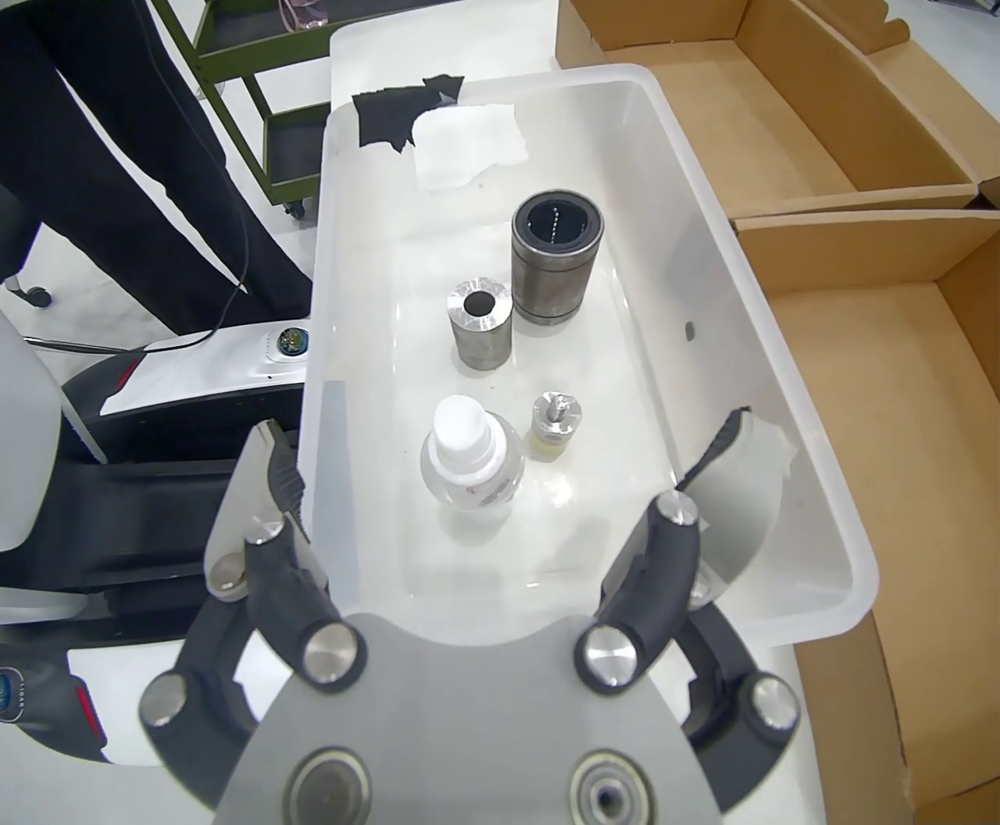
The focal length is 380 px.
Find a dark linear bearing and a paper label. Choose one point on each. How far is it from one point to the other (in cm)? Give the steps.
Dark linear bearing: pixel (556, 258), depth ≈ 20.0 cm
Paper label: pixel (459, 146), depth ≈ 24.1 cm
Offset in the image plane ≈ 10.7 cm
Depth offset = 24.1 − 20.0 = 4.1 cm
Total distance = √(offset in the image plane² + depth offset²) = √(10.7² + 4.1²) = 11.5 cm
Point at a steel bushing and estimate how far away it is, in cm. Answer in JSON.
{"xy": [480, 322], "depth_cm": 20.9}
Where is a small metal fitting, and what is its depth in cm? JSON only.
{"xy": [556, 425], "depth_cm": 18.9}
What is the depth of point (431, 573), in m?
0.213
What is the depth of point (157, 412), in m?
0.529
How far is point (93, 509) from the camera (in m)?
0.461
